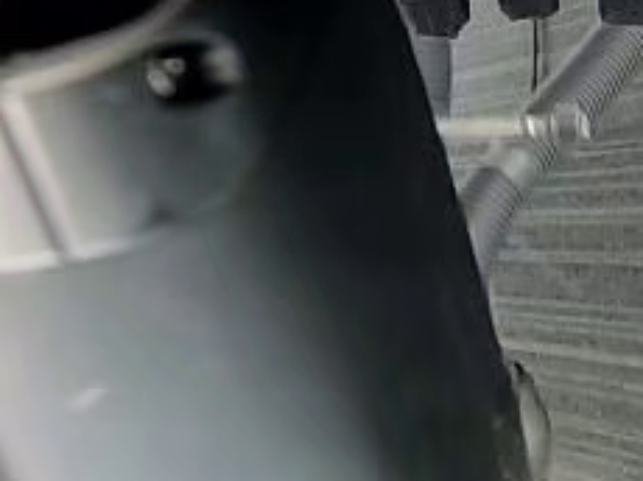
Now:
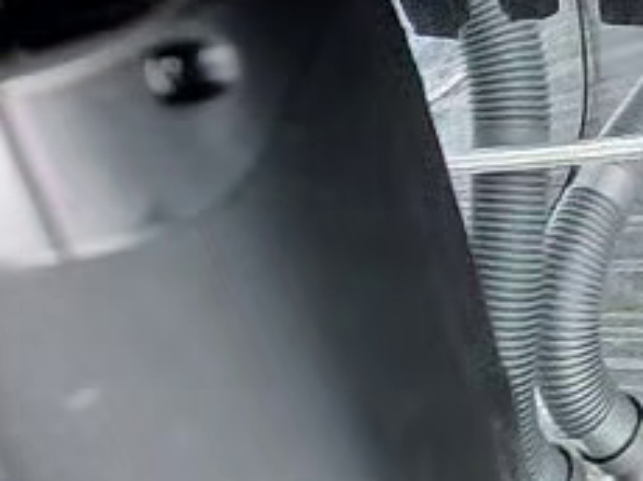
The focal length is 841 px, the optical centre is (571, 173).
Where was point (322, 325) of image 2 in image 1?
on the gripper
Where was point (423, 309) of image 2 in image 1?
on the gripper
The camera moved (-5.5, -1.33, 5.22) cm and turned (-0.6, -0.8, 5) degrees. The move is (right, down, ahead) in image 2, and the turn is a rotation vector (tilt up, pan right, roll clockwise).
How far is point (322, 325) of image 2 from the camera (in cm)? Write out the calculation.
Same point in image 1: it moves with the camera, so can't triangulate
Depth ≈ 5.7 cm
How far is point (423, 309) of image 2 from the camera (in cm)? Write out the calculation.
Same point in image 1: it moves with the camera, so can't triangulate
Depth ≈ 6.6 cm
